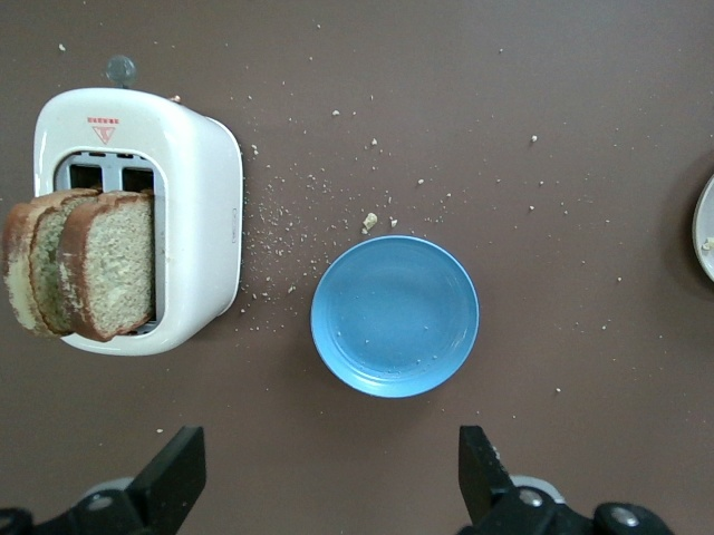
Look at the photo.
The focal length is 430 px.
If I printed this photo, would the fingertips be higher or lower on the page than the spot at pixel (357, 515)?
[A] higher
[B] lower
A
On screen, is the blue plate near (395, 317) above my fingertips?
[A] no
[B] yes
B
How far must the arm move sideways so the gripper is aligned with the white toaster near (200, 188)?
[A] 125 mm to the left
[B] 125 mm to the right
A
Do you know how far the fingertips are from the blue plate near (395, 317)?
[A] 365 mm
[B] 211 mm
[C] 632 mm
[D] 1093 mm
A
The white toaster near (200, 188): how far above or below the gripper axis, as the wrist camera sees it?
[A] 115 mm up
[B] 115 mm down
A
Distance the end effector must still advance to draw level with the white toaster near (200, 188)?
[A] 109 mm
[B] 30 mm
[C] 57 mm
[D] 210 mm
D
